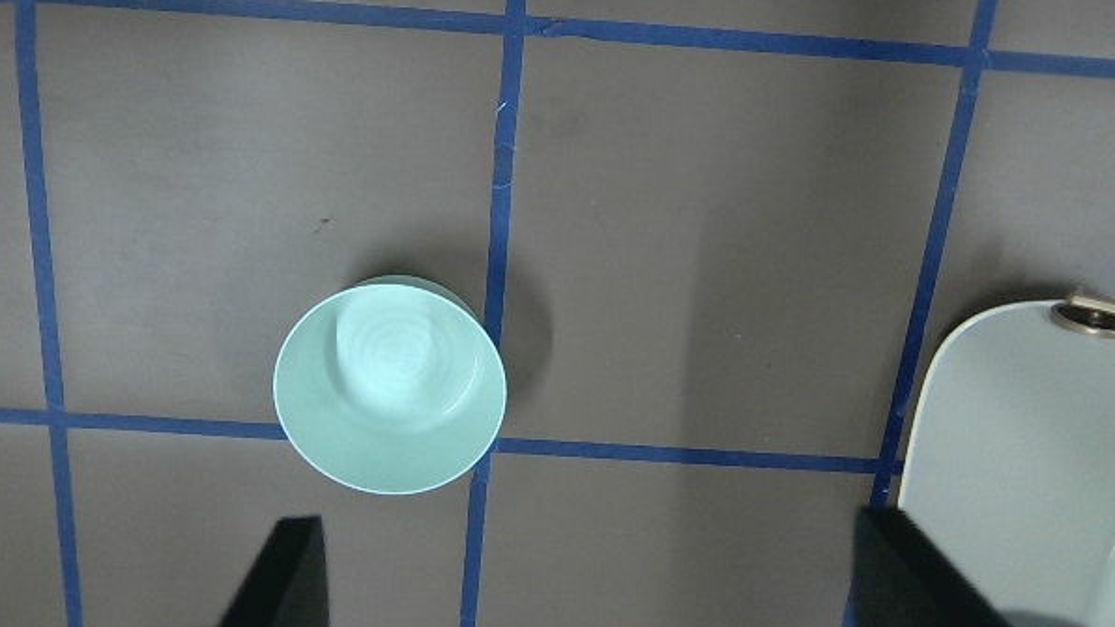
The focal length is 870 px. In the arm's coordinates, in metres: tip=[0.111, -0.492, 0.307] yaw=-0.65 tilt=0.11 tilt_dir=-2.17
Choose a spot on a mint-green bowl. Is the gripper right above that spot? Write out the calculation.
Mint-green bowl: pixel (390, 384)
Going straight down, the gripper lands at: (542, 205)
Error right in the image ~ -0.089 m
Error up in the image ~ -0.100 m
Image right, in the arm's axes = (cos(yaw), sin(yaw)) = (cos(-0.65), sin(-0.65)) = (0.796, -0.605)
Image up, in the arm's axes = (-sin(yaw), cos(yaw)) = (0.605, 0.796)
Move = error right * image right + error up * image up = -0.089 * (0.796, -0.605) + (-0.100) * (0.605, 0.796) = (-0.131, -0.026) m
Target = tip + move = (0.111, -0.492) + (-0.131, -0.026) = (-0.020, -0.518) m
Length of the move = sqrt((-0.131)**2 + (-0.026)**2) = 0.134 m
Lined up (within 0.02 m)? 0.134 >= 0.02, so no
